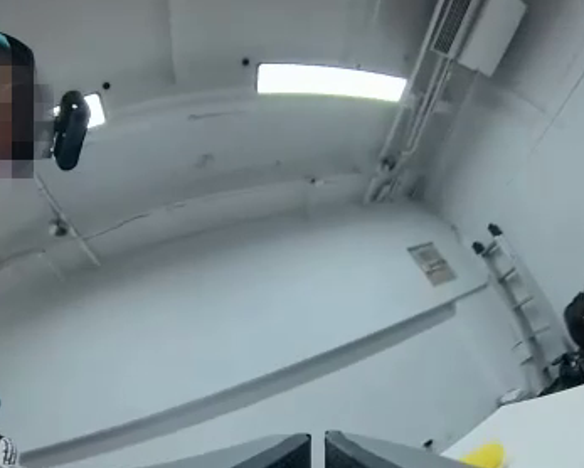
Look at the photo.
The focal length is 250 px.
Let me know the depth of the corn cob @ (485, 458). (in metres) No need to be exact.
Answer:
0.3 m
Distance of the spot at (236, 317) from the lens, in metres? No need to be exact.
Answer:
2.1 m
How far is the spot at (236, 317) located from the corn cob @ (485, 458), in metres? No need to be exact.
Answer:
2.0 m
How far are the spot at (473, 327) and the spot at (199, 418) from each other, in metres? No need to be exact.
Answer:
2.9 m
The spot at (243, 177) — depth, in metres? No need to be exact.
Answer:
2.7 m
I want to know how far the spot at (243, 177) is from the spot at (100, 238). (in metres) No need to be exact.
Answer:
1.5 m
